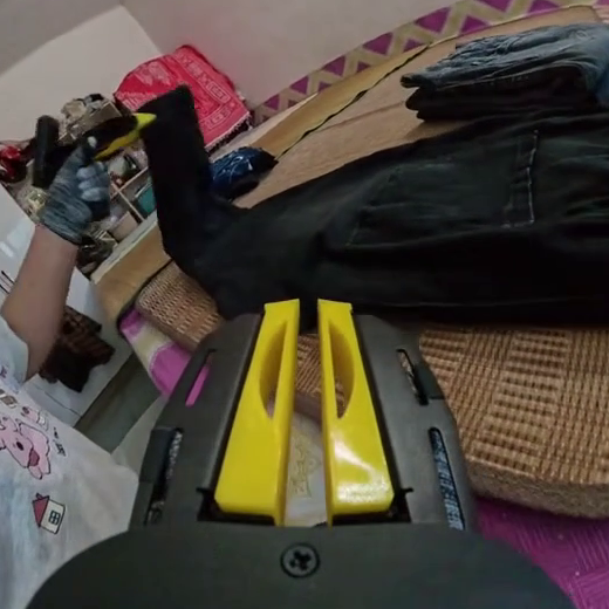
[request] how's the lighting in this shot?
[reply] it's fairly dim indoor light, so the dark clothing loses a lot of its detail.
[request] So how far away from us is the spot at (302, 280) in this picture? Tell me briefly.
[reply] It's roughly 0.361 metres from the lens.
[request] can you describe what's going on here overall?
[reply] a black and yellow gripper is in the foreground, facing a pair of dark trousers spread out on a bed-like surface. on the left, someone in a light top with cartoon prints and a grey glove is using another yellow-tipped gripper to lift one end of the trousers. there's folded clothing at the upper right, and a red patterned cloth and some clutter in the background.
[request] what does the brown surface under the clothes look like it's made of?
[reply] it looks like a woven material, something like straw, rattan or bamboo.
[request] Give me the depth of the spot at pixel (587, 389). Tell me briefly.
[reply] I'd estimate 0.148 metres.
